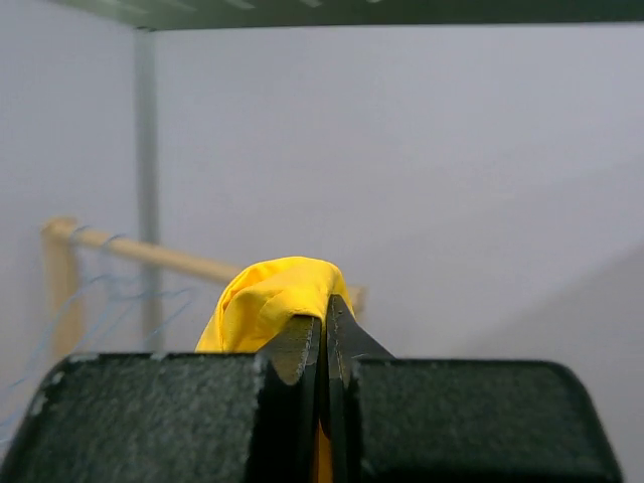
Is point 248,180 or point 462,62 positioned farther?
point 248,180

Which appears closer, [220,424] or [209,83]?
[220,424]

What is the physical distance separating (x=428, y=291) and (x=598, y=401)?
1.042ft

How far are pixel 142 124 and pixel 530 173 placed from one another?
810mm

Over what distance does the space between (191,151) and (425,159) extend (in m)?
0.52

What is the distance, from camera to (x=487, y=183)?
62.7 cm

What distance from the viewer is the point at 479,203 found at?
63.9cm

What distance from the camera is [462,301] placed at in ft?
2.26

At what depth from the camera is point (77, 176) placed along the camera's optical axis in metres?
0.80

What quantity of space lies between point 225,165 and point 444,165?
1.502 ft

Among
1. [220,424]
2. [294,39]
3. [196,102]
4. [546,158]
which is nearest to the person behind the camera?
[220,424]

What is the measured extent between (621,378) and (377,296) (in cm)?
40.6

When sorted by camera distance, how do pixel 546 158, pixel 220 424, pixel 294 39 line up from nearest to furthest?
pixel 220 424, pixel 546 158, pixel 294 39

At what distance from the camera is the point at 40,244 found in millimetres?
766

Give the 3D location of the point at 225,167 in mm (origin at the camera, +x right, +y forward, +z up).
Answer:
(-214, 852, 166)

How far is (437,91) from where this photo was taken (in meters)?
0.63

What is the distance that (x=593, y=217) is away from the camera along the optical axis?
1.866 feet

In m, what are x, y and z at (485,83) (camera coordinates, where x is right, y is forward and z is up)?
(0.247, 0.601, 0.249)

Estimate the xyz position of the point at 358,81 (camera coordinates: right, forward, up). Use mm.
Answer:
(58, 682, 284)

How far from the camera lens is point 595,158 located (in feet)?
1.83

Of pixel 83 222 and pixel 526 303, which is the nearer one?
pixel 526 303

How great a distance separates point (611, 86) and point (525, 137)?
0.396 feet

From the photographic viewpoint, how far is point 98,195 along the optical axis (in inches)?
33.49
